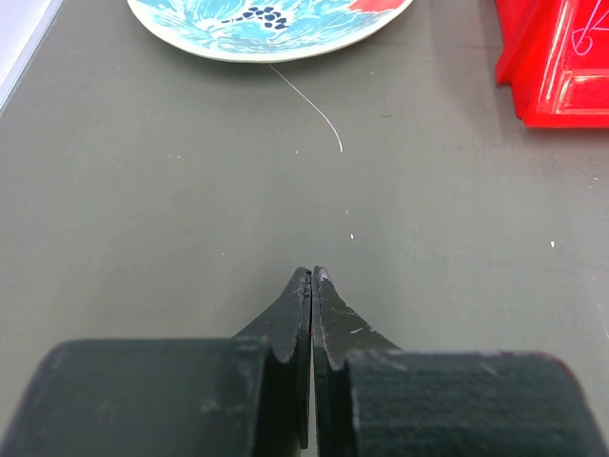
Q1. Report the depth value at the surface at (293,170). [cm]
A1. 22.1

Q2. depth from camera for the surface at (84,202)
[cm]
A2. 21.9

Q3. What is the distance between the camera and the surface at (300,135)? [cm]
A3. 23.1

Q4. Please report the distance between the lens and the surface at (529,76). [cm]
A4. 20.6

Q5. What's the depth to the surface at (529,199)? [cm]
A5. 20.5

Q6. What distance is there between the surface at (293,170) and the surface at (529,199)? [cm]
A6. 13.4

